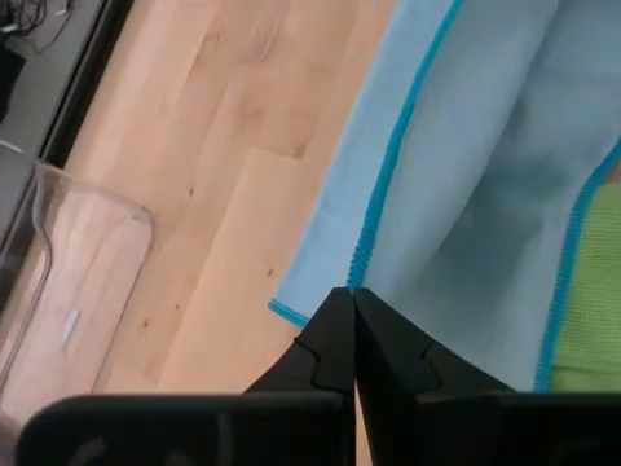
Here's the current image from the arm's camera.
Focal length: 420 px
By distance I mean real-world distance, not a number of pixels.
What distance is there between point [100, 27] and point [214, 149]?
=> 19.8 centimeters
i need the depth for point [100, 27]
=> 40.9 centimeters
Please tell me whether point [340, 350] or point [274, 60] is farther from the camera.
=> point [274, 60]
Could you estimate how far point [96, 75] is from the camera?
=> 41.5 centimeters
